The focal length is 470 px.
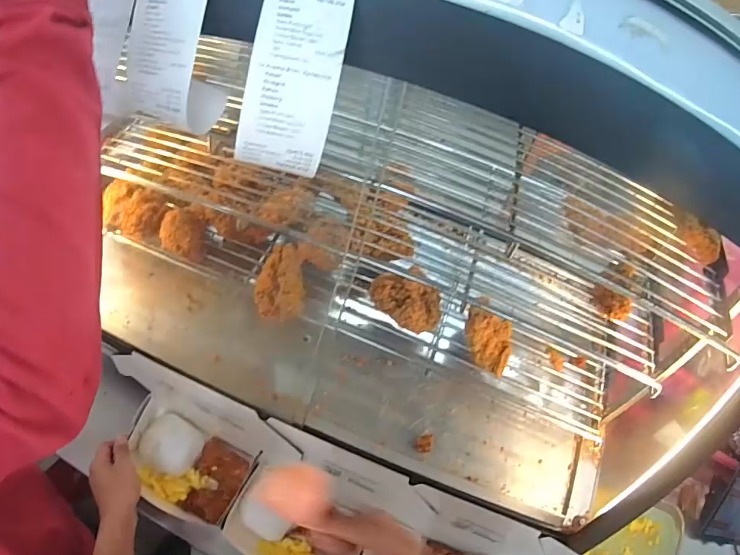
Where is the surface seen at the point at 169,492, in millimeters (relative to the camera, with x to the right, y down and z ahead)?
(-256, 295, 551)

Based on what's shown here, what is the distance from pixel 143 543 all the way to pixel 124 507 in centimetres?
82.5

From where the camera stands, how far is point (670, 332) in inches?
20.63

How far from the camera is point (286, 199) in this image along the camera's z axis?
642 mm

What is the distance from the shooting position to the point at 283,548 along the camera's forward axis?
54.3 cm

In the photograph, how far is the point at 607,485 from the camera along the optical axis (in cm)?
59.3

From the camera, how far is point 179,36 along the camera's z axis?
277 millimetres

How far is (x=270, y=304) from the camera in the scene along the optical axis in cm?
55.7

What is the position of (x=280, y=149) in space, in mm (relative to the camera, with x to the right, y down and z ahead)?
(-56, -84, 296)

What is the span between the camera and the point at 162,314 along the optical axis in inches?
23.43

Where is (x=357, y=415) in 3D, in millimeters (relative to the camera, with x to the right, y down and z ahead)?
(-11, 169, 571)

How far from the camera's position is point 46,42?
0.183 meters

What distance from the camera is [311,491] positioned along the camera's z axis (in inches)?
14.19

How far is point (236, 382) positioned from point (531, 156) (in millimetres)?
432

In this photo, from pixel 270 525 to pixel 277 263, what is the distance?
1.125 ft
